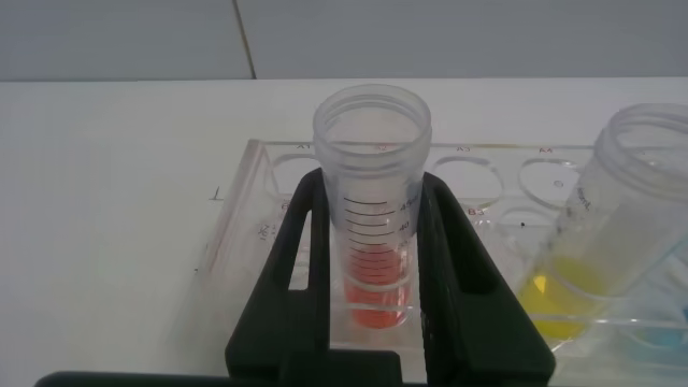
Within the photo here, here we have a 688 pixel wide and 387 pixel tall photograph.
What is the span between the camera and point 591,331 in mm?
169

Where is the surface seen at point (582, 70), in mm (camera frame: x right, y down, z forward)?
(214, -113, 307)

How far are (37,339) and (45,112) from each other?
23.9cm

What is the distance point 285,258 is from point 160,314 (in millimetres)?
140

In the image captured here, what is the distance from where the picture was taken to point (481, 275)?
83mm

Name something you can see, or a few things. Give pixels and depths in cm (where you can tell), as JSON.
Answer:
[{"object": "yellow tube", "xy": [613, 237]}, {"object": "red tube", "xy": [374, 194], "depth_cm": 11.0}, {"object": "rack", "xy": [247, 232], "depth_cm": 22.1}]

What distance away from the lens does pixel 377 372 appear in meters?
0.06

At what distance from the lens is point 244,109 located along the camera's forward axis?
0.31m

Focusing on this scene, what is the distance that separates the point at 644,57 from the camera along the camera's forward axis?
292mm

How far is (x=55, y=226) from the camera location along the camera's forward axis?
23.5cm

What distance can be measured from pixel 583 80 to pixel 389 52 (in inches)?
6.87

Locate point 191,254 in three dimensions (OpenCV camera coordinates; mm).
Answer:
(-92, 35, 214)

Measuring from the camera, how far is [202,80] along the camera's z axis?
0.35 m

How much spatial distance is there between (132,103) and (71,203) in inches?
4.75

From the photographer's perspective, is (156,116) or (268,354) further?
(156,116)

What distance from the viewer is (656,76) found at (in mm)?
304

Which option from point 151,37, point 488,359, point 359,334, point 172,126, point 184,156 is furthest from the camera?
point 151,37

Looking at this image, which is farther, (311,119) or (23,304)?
(311,119)
